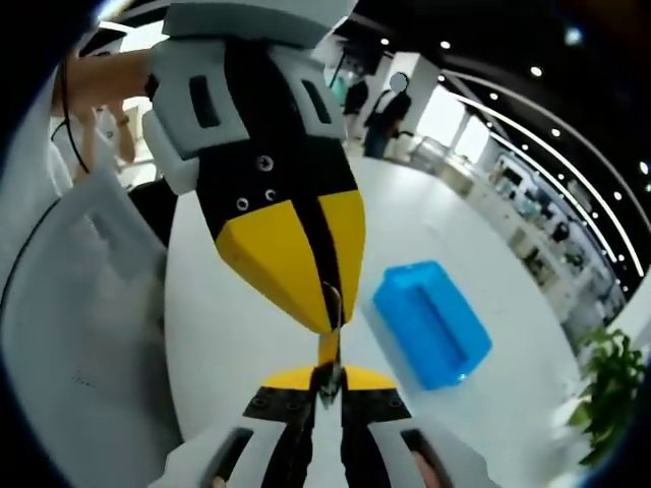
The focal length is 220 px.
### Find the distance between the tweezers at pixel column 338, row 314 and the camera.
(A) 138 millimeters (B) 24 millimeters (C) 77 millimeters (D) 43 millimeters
C

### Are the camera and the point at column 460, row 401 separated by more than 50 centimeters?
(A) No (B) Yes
A

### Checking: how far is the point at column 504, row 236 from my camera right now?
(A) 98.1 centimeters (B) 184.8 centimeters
B

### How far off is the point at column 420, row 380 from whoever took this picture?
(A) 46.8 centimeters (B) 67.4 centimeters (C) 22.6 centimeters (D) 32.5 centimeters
C

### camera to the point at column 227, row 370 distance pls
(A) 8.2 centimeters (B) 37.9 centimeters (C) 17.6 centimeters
C

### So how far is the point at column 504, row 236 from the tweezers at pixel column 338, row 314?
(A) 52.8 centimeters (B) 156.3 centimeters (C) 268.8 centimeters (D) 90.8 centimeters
C

